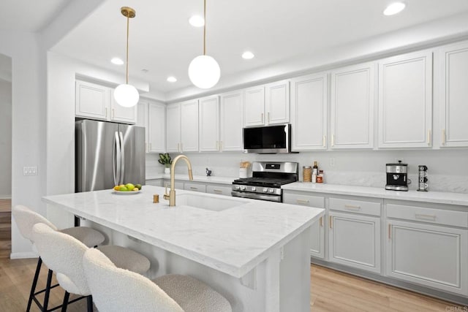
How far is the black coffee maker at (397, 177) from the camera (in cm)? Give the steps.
Endpoints: (398, 160), (398, 190)
Physical span ~ 32.6 cm
Apparent span = 190 - 160 = 30 px
Focal length ~ 250 px
Depth = focal length * physical span / apparent span = 250 * 32.6 / 30 = 271.7 cm
